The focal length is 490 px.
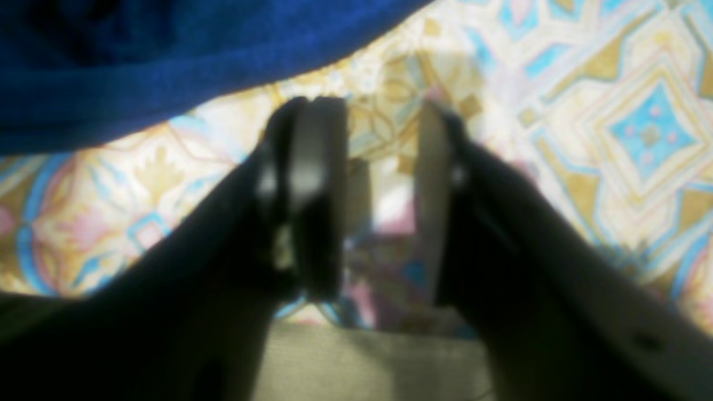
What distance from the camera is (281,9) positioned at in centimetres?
17.1

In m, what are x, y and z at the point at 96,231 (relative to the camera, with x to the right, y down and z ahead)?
(-0.092, 0.010, 0.176)

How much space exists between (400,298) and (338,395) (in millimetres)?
43

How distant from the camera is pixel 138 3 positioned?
0.168 metres

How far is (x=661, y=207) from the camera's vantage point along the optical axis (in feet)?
0.629

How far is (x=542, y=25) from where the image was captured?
17.9cm

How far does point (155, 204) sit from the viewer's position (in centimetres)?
17.7

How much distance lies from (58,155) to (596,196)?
20.0 cm

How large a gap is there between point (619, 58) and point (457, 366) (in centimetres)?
13.6

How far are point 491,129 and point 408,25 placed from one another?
50 millimetres

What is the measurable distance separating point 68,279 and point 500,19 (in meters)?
0.183

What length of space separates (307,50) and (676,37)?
0.146 metres

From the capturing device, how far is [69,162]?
173 millimetres

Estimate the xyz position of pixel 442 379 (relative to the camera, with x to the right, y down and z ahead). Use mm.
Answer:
(33, 68, 192)

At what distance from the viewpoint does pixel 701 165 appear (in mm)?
191

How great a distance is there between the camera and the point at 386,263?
0.609ft

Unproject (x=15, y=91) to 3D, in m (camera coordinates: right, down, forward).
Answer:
(-0.117, -0.038, 0.168)

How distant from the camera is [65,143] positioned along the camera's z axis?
0.172 metres
